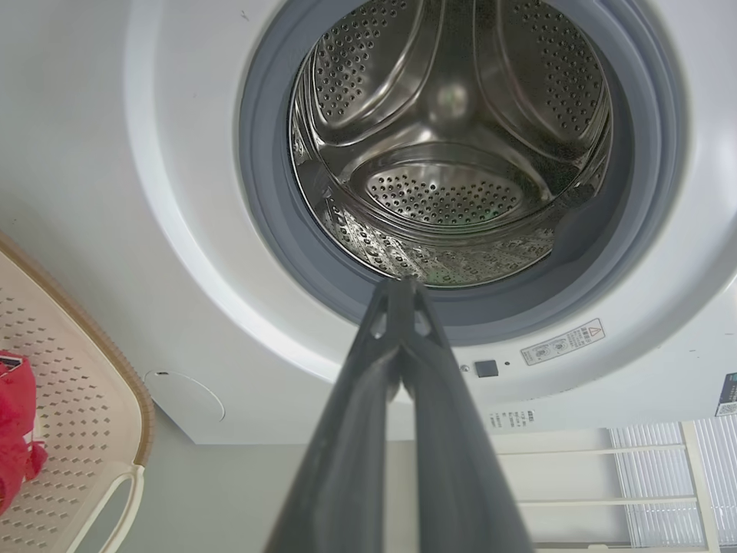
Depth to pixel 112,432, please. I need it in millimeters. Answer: ~415 mm
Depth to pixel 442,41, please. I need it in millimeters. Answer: ~547 mm
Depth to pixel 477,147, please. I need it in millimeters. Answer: ~638 mm
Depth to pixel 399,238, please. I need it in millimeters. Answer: ~736 mm
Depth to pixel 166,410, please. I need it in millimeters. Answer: ~554 mm
